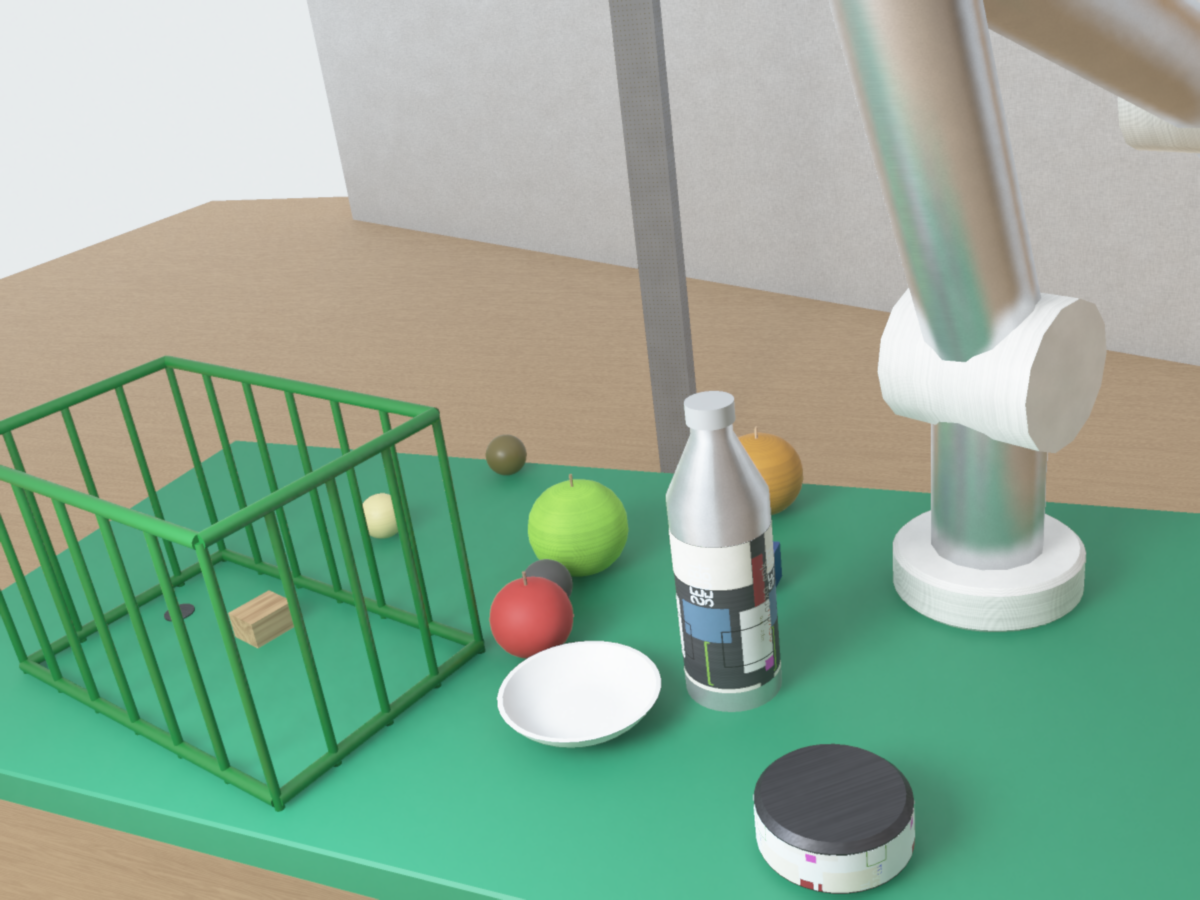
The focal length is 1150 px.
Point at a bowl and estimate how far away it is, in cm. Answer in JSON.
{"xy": [579, 693], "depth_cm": 77.7}
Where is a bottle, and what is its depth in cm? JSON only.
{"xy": [723, 563], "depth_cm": 70.0}
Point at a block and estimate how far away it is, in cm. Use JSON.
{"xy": [261, 619], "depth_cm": 88.3}
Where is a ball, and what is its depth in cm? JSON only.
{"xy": [380, 516], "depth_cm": 100.4}
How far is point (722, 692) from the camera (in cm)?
74.1
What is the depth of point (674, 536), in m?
0.71
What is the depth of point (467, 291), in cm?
430.2
